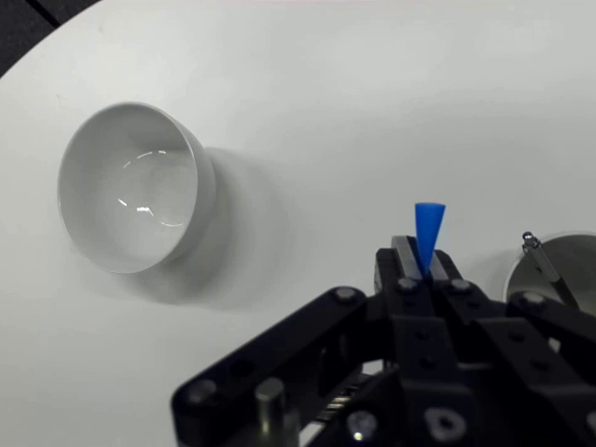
* **the spot at (414, 356)/the spot at (444, 239) farther from lens:** The spot at (444, 239).
* **the spot at (470, 423) distance from viewpoint:** 3 in.
* **the spot at (444, 239) / the spot at (470, 423) distance:** 13 in.
* **range to the spot at (35, 374):** 21 in.
* **depth at the spot at (356, 185):** 16 in.
* **depth to the spot at (261, 157):** 17 in.
* **the spot at (342, 126) depth:** 16 in.
